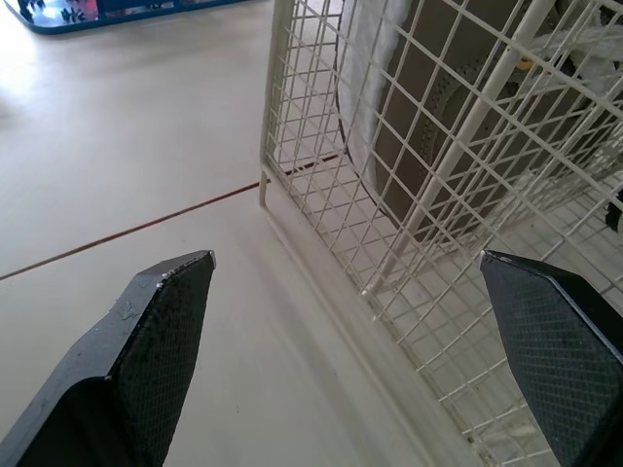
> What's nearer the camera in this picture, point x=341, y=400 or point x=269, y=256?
point x=341, y=400
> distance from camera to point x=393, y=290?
19.9 centimetres
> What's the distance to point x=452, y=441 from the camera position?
16.6 centimetres
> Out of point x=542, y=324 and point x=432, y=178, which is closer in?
point x=542, y=324
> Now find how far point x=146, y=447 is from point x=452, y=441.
14.7 centimetres
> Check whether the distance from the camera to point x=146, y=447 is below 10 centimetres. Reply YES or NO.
YES
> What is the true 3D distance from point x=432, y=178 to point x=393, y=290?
8.2 centimetres
